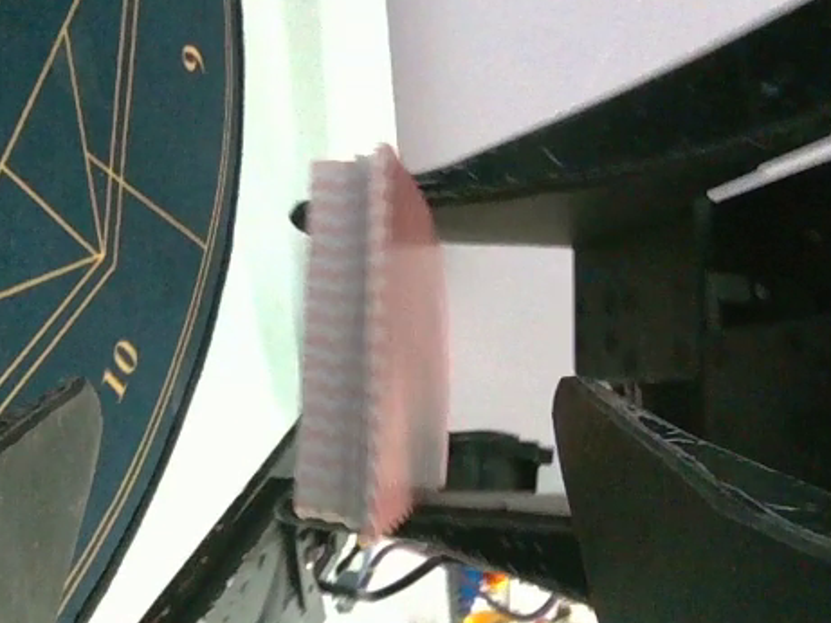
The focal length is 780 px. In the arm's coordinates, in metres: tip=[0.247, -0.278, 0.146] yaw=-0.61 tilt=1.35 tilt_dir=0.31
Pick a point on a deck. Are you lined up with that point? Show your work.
Deck: at (372, 341)
Where the gripper would land if lowered straight down: (324, 390)
Offset right in the image ≈ -0.022 m (measured parallel to the ground, though from here the point appears right of the landing spot)
Offset up in the image ≈ 0.011 m
Image right, in the arm's axes = (cos(yaw), sin(yaw)) = (cos(-0.61), sin(-0.61)) = (0.820, -0.573)
Image up, in the arm's axes = (-sin(yaw), cos(yaw)) = (0.573, 0.820)
Move = offset right × image right + offset up × image up = -0.022 × (0.820, -0.573) + 0.011 × (0.573, 0.820) = (-0.012, 0.022) m
Goal = tip + move = (0.247, -0.278) + (-0.012, 0.022) = (0.235, -0.256) m
Distance to move = √((-0.012)² + 0.022²) = 0.025 m
Lined up (within 0.02 m)? 0.025 ≥ 0.02, so no
